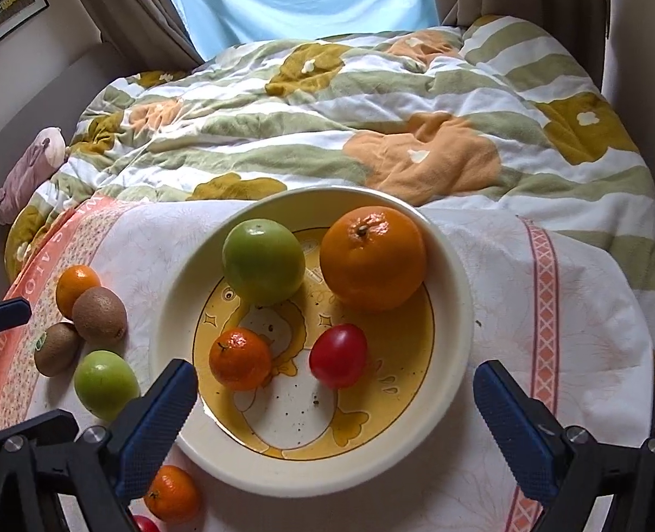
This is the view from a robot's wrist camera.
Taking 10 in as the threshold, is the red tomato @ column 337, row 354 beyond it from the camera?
no
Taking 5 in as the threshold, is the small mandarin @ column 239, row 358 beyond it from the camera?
yes
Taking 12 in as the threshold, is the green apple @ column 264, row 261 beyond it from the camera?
no
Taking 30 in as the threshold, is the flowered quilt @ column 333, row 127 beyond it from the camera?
no
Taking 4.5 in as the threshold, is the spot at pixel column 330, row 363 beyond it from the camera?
yes
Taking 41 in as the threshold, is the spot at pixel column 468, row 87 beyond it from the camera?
no
